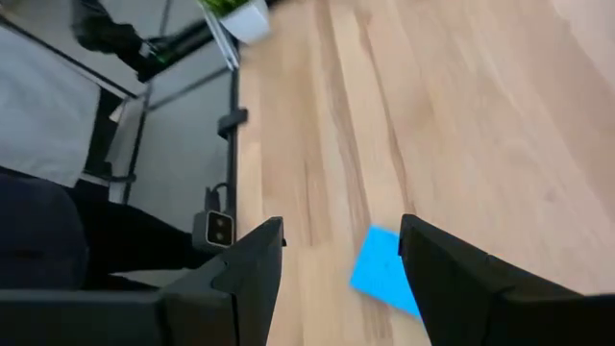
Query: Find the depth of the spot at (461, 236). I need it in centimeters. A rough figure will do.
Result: around 29 cm
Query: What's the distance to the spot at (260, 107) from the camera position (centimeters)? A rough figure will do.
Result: around 49 cm
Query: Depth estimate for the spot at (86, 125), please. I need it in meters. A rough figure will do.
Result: around 2.12 m
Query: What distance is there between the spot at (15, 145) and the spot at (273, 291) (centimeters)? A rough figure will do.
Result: around 229 cm
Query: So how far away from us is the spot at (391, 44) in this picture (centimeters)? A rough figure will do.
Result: around 41 cm
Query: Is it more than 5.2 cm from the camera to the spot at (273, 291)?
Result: yes
